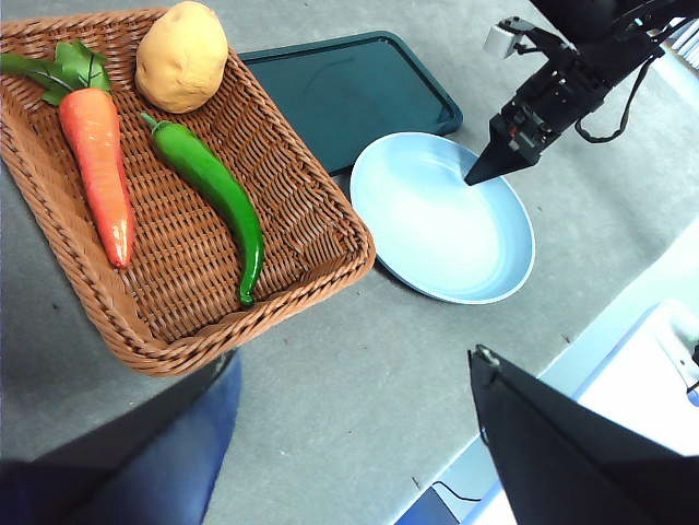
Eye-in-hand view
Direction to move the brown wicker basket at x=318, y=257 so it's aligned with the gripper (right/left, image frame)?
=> right
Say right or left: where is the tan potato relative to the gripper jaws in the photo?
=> left
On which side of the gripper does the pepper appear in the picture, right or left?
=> left
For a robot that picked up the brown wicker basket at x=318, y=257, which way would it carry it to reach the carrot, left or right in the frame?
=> left
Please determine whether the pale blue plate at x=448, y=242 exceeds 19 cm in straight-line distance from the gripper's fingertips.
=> yes
